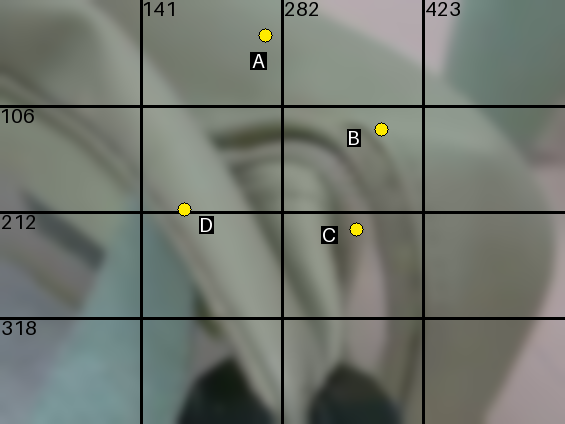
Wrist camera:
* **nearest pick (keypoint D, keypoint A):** keypoint D
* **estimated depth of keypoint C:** 10.7 centimeters
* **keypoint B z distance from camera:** 11.4 centimeters
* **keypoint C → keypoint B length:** 1.7 centimeters
